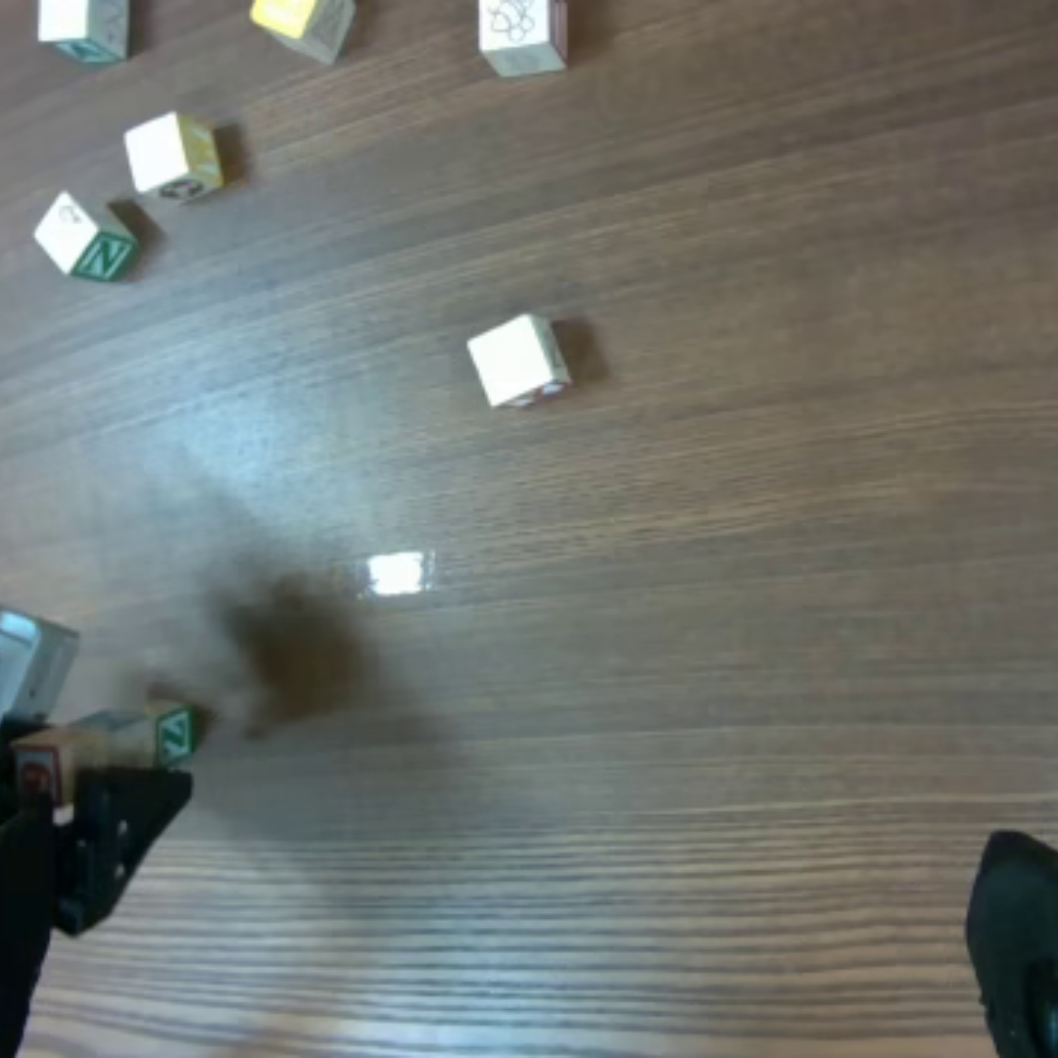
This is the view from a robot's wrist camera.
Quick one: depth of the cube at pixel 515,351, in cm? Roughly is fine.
~40 cm.
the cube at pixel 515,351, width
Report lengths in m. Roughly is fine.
~0.04 m.
